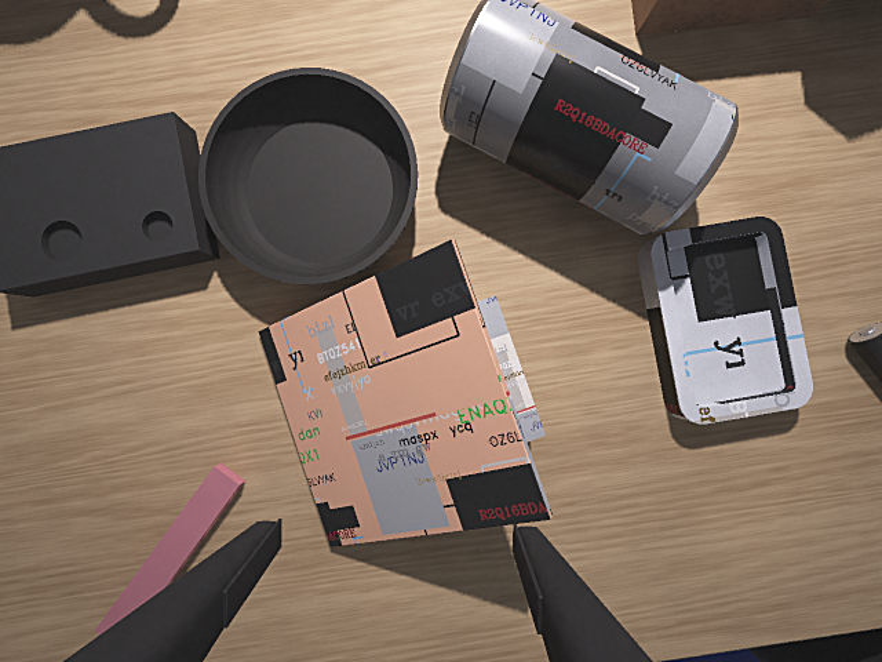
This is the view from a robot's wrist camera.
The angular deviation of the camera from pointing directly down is 2°.
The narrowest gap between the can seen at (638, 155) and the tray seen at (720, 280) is 0.5 cm.
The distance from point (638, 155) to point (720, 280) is 9.5 cm.
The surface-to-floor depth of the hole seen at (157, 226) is 0.5 cm.
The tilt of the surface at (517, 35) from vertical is 89°.
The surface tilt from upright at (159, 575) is 90°.
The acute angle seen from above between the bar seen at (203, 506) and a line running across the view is 54°.
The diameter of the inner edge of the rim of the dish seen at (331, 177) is 10.2 cm.
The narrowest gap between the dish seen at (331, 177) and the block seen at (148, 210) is 0.9 cm.
